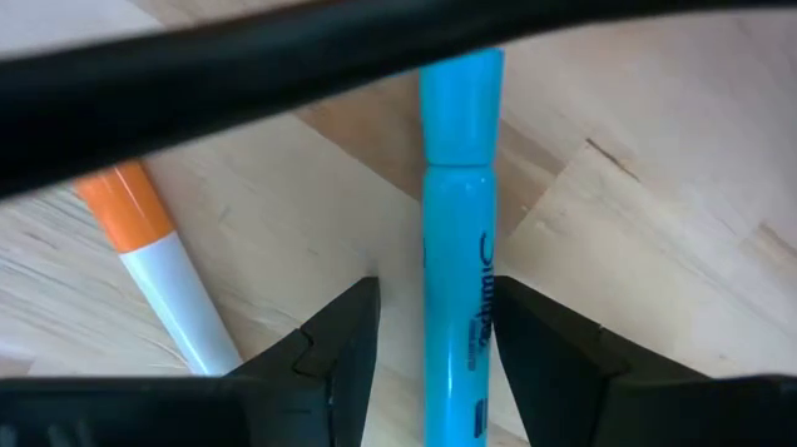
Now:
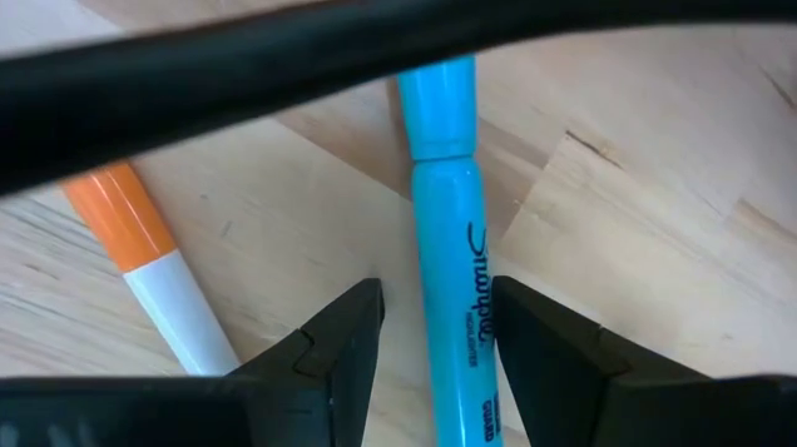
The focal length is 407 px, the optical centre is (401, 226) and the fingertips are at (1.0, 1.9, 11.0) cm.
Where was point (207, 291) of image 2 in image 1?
[204, 273]
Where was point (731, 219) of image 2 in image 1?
[747, 242]
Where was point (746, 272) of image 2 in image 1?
[753, 296]
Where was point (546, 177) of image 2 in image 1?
[559, 184]
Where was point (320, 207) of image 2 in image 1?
[322, 198]
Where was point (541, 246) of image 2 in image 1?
[545, 253]
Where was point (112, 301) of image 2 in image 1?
[109, 274]
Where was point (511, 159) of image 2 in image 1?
[525, 164]
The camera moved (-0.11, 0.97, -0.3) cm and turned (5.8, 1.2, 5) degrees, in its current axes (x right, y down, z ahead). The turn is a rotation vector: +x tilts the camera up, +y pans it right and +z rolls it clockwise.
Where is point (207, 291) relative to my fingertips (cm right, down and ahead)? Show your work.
Same point in image 1: (204, 273)
Lens distortion: small
Corrected for the turn = (204, 273) rotated by (-5.8, -1.2, -5) degrees = (196, 334)
Shift in y = 334 - 291 = 43 px
Pixels from centre = 334 - 226 = 108 px
Depth = (focal length × move down - pixels from centre × move ahead) / shift = (407 × 0.97 - 108 × (-0.3)) / 43 = (394.79 - (-32.4)) / 43 = 427.19 / 43 = 9.9 cm
Right of the camera = (x - centre x) × depth / focal length = (207 - 401) × 9.9 / 407 = -4.7 cm
Down from the camera = (y - centre y) × depth / focal length = (291 - 226) × 9.9 / 407 = 1.6 cm
Offset = (right, down, depth) - fingertips = (-4.7, 1.6, 9.9) - (1.0, 1.9, 11.0) = (-5.7, -0.3, -1.1) cm
Would closing now pinch that exact spot? no
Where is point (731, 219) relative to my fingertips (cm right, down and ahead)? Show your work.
Same point in image 1: (747, 242)
Lens distortion: small
Corrected for the turn = (747, 242) rotated by (-5.8, -1.2, -5) degrees = (736, 253)
Shift in y = 253 - 219 = 34 px
Pixels from centre = 253 - 226 = 27 px
Depth = (focal length × move down - pixels from centre × move ahead) / shift = (407 × 0.97 - 27 × (-0.3)) / 34 = (394.79 - (-8.1)) / 34 = 402.89 / 34 = 11.8 cm
Right of the camera ≈ 9.7 cm
Down from the camera ≈ -0.2 cm
Offset = (right, down, depth) - fingertips = (9.7, -0.2, 11.8) - (1.0, 1.9, 11.0) = (8.7, -2.1, 0.8) cm
Would closing now pinch that exact spot? no
